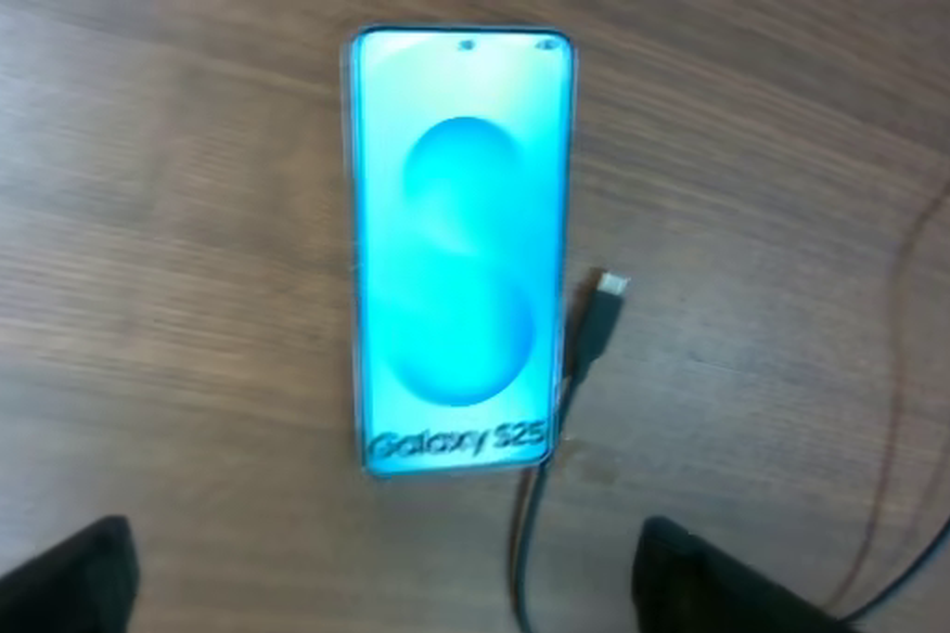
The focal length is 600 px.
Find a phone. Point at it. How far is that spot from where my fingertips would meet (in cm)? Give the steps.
Where the fingertips would meet: at (386, 549), depth ≈ 9.5 cm
Phone: at (459, 90), depth ≈ 18.1 cm
Ahead = object depth - fingertip depth = 18.1 - 9.5 = 8.6 cm
Right of the fingertips ≈ 2.1 cm
Down from the fingertips ≈ -10.8 cm
Straight-line distance = √(ahead² + right² + down²) = √(8.6² + 2.1² + (-10.8)²) = 14.0 cm
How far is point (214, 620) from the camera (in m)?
0.220
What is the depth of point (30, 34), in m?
0.165
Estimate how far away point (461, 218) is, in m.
0.191
